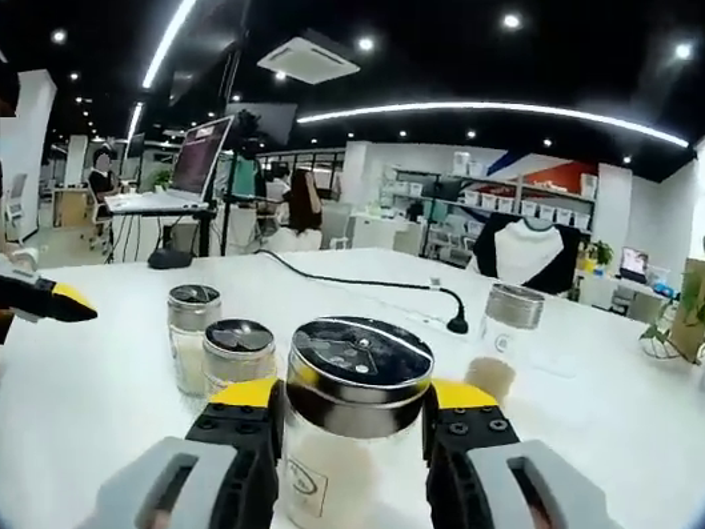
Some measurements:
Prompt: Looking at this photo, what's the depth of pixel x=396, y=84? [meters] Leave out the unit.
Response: 3.43

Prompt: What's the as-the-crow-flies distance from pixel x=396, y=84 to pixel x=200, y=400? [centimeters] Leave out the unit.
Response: 428

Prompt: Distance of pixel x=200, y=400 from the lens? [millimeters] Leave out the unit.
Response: 191

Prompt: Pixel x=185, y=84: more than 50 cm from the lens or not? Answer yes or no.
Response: yes

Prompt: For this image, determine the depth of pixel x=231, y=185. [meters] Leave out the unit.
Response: 1.72

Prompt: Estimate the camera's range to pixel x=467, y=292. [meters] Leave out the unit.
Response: 0.68

